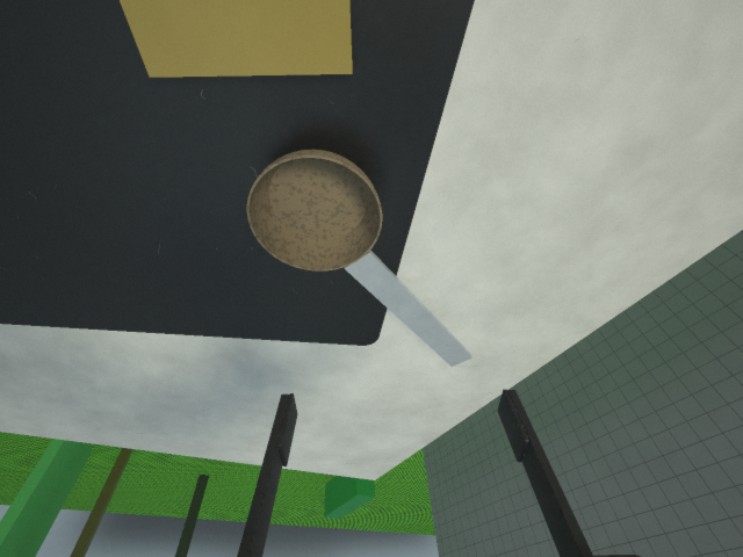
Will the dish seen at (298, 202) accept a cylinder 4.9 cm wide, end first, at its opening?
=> Yes
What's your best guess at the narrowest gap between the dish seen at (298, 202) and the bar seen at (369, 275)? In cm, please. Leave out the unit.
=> 1.9
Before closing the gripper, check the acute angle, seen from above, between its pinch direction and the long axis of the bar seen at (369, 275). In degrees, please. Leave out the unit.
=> 54
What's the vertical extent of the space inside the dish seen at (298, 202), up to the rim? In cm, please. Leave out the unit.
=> 2.5
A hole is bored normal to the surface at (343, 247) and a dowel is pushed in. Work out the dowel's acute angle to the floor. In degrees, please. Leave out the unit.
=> 20
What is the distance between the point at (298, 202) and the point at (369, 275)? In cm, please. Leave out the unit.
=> 8.1
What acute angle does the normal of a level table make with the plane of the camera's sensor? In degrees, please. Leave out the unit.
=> 48
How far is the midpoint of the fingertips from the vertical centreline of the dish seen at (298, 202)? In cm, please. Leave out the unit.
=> 4.5
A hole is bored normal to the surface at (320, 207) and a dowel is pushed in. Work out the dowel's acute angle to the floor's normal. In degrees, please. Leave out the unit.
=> 0
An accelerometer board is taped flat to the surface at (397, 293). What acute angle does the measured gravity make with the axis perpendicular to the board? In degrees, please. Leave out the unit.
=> 1
